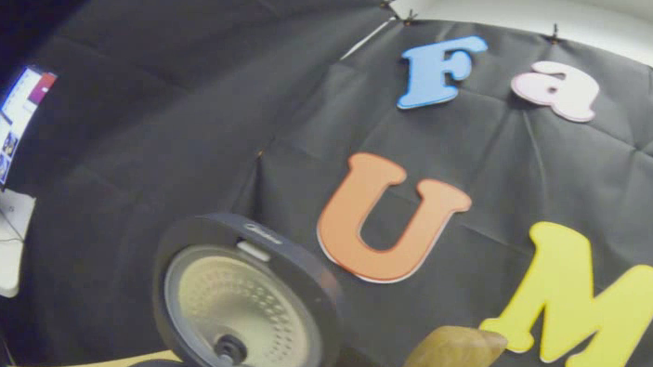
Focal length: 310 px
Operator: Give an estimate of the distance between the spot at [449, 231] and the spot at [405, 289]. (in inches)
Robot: 6.8
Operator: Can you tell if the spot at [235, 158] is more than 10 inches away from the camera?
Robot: yes
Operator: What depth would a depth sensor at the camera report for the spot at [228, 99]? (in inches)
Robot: 33.2
